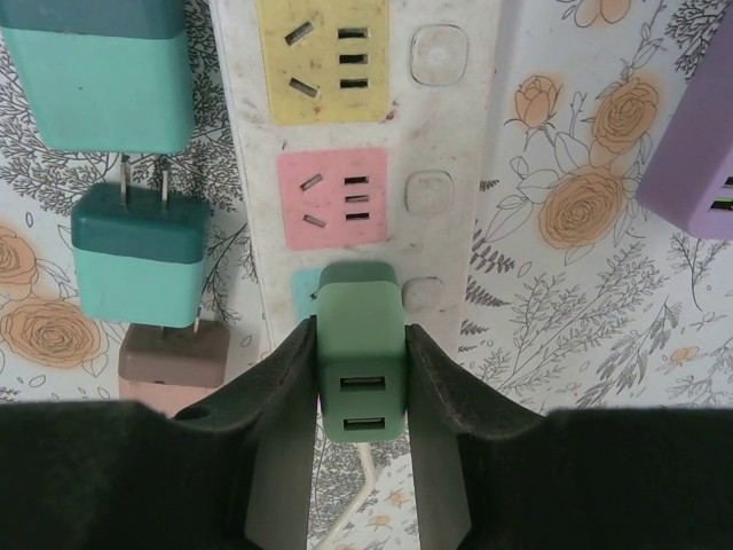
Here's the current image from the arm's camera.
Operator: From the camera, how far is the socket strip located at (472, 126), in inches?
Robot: 5.4 inches
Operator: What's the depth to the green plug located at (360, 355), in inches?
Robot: 4.8 inches
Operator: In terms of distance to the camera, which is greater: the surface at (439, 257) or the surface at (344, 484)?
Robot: The surface at (344, 484)
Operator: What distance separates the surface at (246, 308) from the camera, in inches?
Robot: 7.9 inches
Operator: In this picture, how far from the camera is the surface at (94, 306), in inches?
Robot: 6.3 inches
